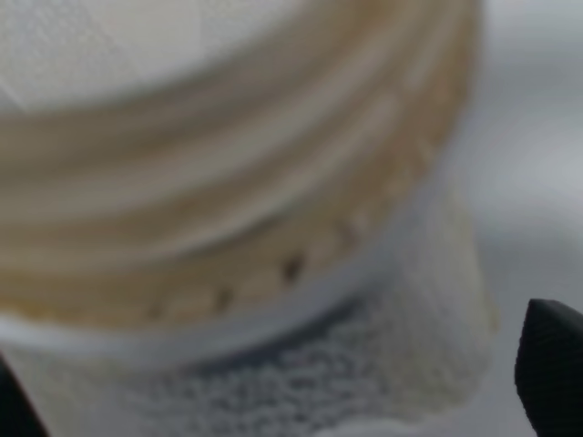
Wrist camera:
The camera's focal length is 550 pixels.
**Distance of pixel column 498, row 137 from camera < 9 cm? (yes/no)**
no

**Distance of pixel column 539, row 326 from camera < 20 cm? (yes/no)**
yes

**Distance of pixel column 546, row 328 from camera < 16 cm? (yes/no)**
yes

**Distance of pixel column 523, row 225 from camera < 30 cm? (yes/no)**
yes

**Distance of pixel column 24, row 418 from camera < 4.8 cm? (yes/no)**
no

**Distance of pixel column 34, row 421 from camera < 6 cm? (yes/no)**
no

